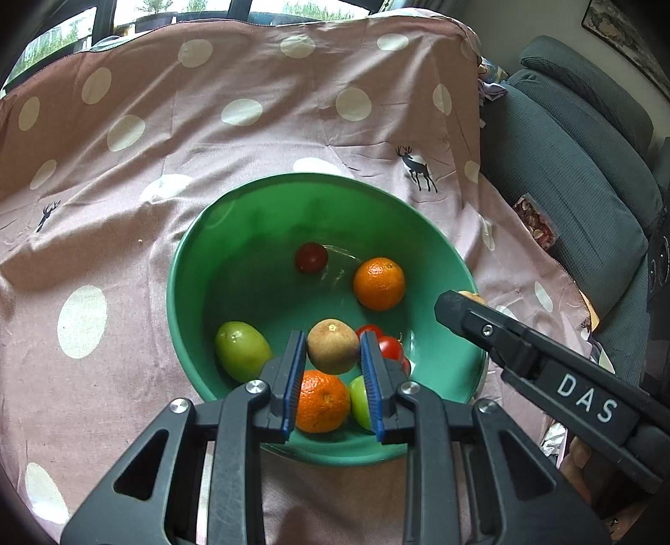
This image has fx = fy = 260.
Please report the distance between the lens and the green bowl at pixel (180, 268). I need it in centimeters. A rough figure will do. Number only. 12
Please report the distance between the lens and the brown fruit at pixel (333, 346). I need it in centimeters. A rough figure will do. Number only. 11
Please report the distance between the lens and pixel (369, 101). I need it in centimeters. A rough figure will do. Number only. 39
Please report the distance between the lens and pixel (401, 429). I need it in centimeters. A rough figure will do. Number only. 7
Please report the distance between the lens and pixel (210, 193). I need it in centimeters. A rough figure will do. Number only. 25
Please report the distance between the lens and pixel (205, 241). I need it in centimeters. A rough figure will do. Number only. 15
